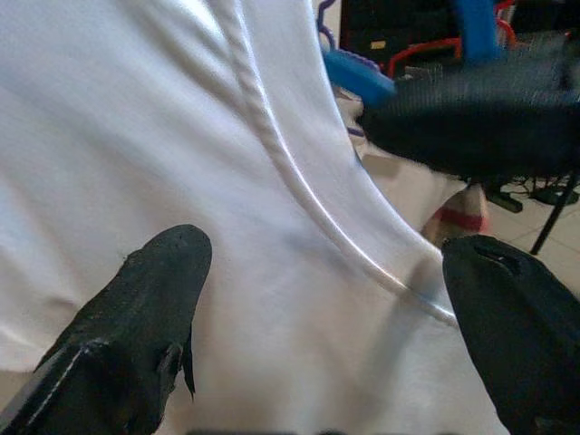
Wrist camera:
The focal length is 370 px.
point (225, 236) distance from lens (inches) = 5
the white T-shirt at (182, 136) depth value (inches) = 5
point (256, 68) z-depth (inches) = 4
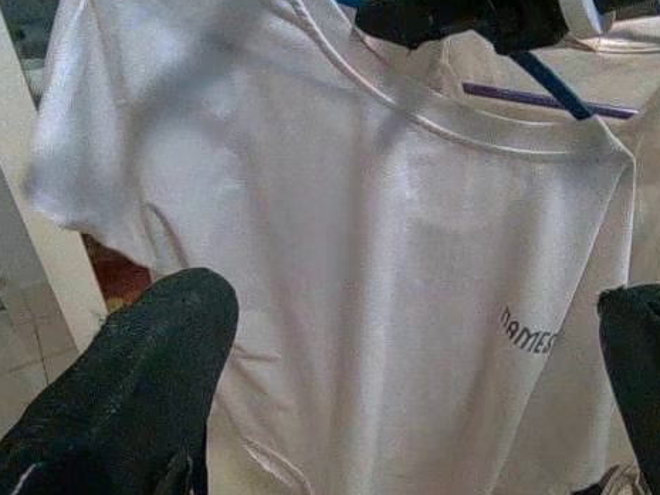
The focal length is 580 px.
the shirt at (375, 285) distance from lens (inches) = 15
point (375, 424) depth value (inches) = 18
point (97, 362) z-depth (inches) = 3
